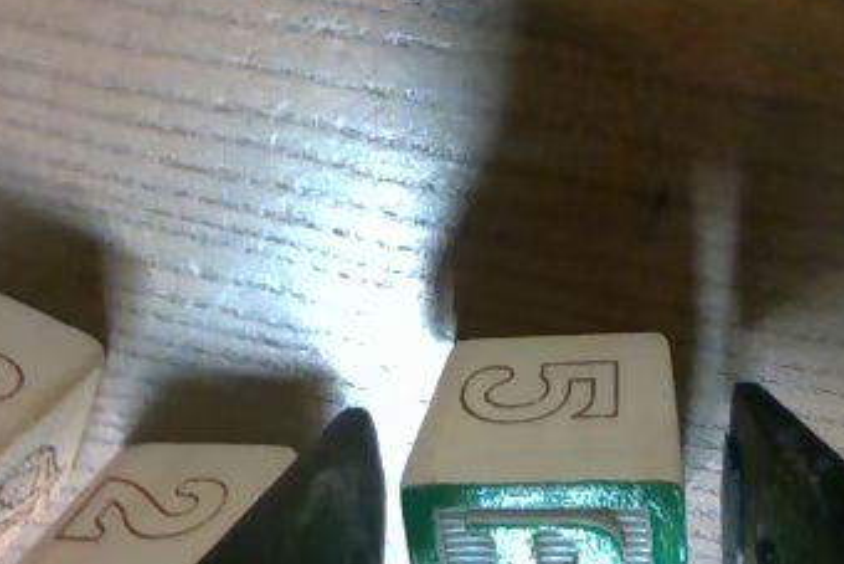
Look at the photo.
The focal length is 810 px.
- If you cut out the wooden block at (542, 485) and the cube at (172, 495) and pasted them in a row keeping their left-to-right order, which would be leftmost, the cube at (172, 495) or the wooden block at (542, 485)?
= the cube
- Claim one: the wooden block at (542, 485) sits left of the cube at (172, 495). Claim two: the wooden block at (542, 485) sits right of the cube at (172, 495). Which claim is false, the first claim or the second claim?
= the first claim
